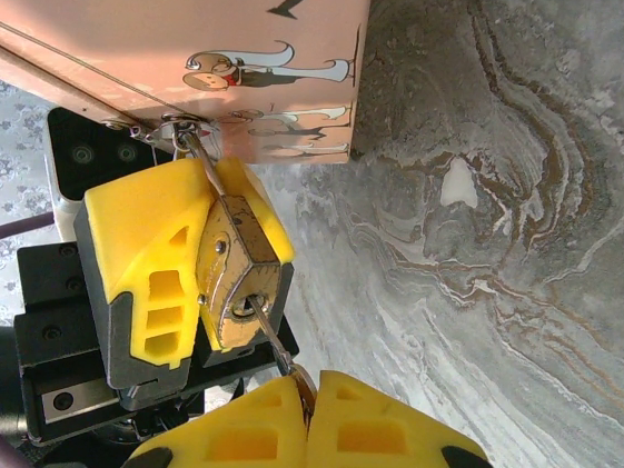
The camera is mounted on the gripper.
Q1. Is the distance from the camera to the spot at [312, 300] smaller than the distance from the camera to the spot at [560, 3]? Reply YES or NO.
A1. NO

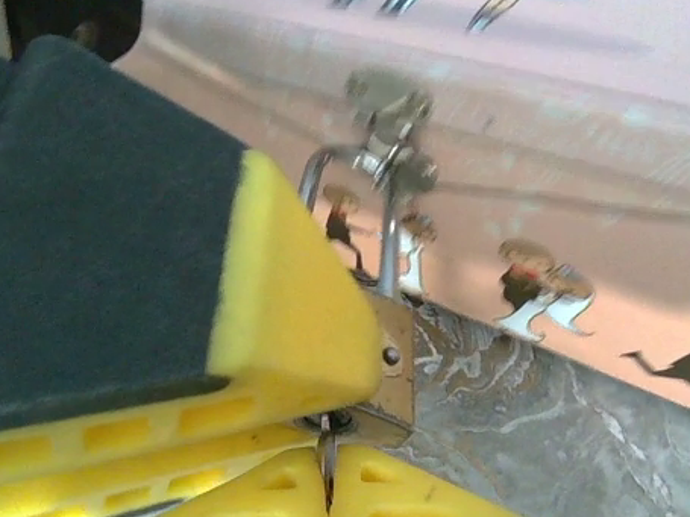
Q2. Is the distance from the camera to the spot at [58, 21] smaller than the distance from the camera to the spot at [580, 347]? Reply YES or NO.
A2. YES

